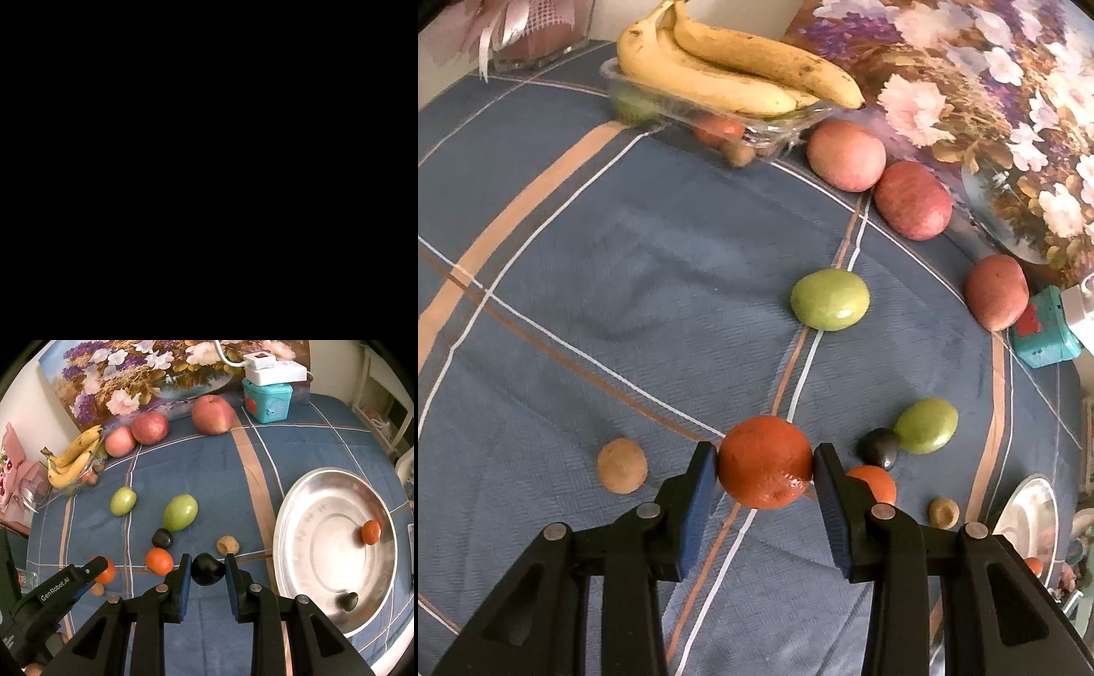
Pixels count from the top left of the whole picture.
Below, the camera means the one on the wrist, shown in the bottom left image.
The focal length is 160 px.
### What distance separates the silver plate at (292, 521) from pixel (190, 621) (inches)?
Straight line: 7.2in.

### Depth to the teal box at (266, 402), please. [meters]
Somewhere near 0.212m.

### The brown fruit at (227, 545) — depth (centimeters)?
About 18.0cm.

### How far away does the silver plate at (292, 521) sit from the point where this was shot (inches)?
Somewhere near 7.2in.

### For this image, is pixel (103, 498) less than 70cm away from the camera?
yep

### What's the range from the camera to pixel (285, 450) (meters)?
That's 0.224m.

